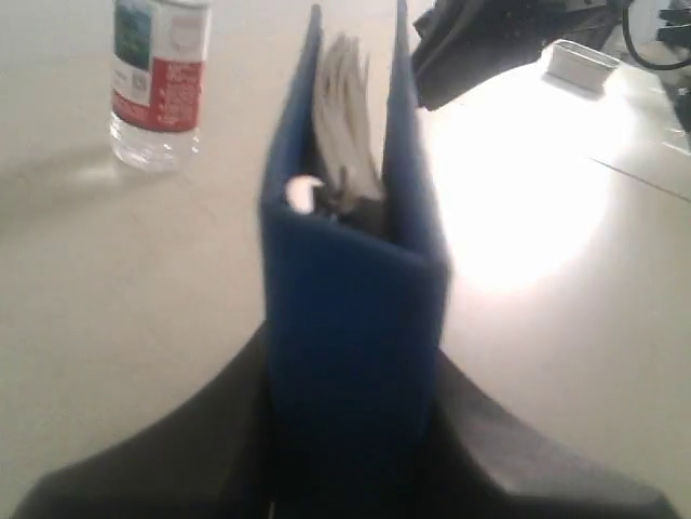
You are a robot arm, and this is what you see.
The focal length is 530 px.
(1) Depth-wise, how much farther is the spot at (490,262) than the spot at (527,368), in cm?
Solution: The offset in depth of the spot at (490,262) relative to the spot at (527,368) is 9.2 cm.
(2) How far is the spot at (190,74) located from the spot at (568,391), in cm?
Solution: The real-world distance between the spot at (190,74) and the spot at (568,391) is approximately 30.4 cm.
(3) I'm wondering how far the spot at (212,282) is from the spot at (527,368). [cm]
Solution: The 3D distance between the spot at (527,368) and the spot at (212,282) comes to 19.6 cm.
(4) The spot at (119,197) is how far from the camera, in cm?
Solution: As far as I can tell, the spot at (119,197) is 37.2 cm from the camera.
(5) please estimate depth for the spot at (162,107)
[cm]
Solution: The spot at (162,107) lies at roughly 35.5 cm from the camera.
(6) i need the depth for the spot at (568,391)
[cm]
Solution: The depth of the spot at (568,391) is 31.0 cm.
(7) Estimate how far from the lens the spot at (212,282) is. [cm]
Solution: The camera depth at the spot at (212,282) is 32.2 cm.
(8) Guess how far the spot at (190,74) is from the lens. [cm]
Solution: The distance between the camera and the spot at (190,74) comes out to 34.8 cm.
